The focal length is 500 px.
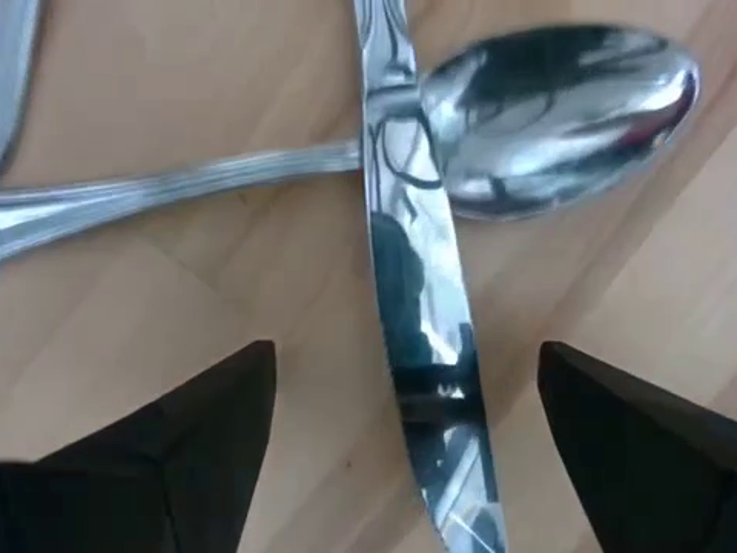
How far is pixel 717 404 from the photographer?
11.4 cm

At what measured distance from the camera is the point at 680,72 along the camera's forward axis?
0.096 m

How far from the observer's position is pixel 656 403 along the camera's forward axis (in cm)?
8.0

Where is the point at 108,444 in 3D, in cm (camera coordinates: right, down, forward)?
(-3.3, 2.1, 6.1)

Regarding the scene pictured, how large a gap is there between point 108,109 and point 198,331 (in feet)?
0.170

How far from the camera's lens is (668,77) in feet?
0.316

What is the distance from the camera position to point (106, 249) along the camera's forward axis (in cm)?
10.7

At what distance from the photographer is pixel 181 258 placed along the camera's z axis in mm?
108

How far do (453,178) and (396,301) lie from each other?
0.088 feet

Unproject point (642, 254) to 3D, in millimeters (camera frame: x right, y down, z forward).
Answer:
(61, -5, 112)

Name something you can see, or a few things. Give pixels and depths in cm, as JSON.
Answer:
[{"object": "shiny table knife", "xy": [423, 329], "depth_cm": 9.8}, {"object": "spoon", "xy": [542, 114], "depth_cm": 9.8}]

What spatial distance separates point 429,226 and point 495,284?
0.024 metres

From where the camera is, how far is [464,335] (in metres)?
0.099

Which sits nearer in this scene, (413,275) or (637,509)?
(637,509)

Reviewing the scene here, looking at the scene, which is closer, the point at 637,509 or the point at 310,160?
the point at 637,509

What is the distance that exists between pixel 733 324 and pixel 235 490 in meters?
0.113

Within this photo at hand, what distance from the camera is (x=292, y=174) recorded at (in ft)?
0.350
